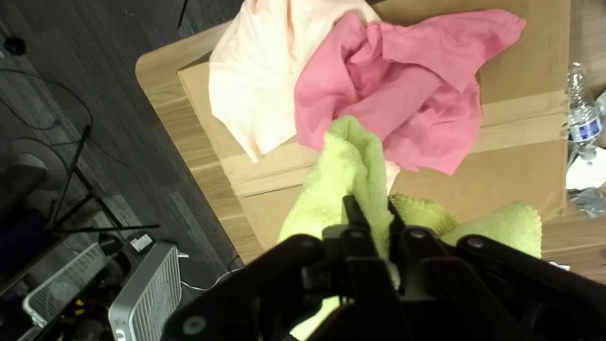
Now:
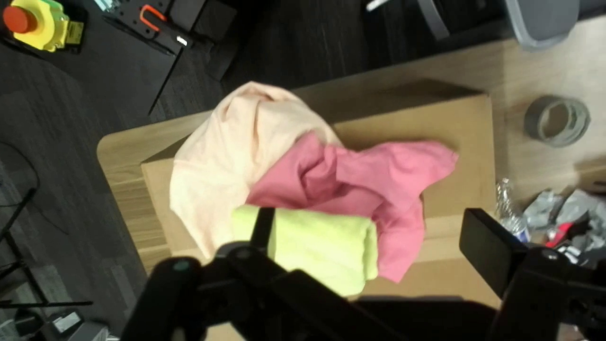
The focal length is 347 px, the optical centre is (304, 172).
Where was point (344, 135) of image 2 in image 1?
[387, 16]
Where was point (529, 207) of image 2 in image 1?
[603, 94]
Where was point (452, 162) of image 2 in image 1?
[517, 30]
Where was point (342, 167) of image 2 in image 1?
[388, 44]
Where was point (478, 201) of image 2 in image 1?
[546, 80]
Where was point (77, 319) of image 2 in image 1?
[150, 240]
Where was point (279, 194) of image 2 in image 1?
[323, 87]
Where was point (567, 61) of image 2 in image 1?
out of view
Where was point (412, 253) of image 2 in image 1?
[466, 143]
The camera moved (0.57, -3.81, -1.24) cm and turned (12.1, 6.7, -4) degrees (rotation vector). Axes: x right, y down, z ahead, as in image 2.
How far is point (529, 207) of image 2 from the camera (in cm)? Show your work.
Match in image 1: (603, 94)
Lens distortion: small
With the camera's turn undone = (603, 94) rotated by (-12.1, -6.7, 4) degrees = (536, 189)
Disparity in y = 189 - 207 = -18 px
Pixels from centre = 189 - 172 = 17 px
Depth = (focal length · move down - pixels from centre · move ahead) / disparity = (347 · (-3.81) - 17 · (-1.24)) / (-18) = (-1322.07 - (-21.08)) / (-18) = -1300.99 / (-18) = 72.3 cm
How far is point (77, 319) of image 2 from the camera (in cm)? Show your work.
Match in image 1: (150, 240)
Lens distortion: small
With the camera's turn undone = (150, 240) rotated by (-12.1, -6.7, 4) degrees = (78, 314)
Disparity in y = 314 - 319 = -5 px, too small to triangulate
Estimated depth ≈ 187.7 cm
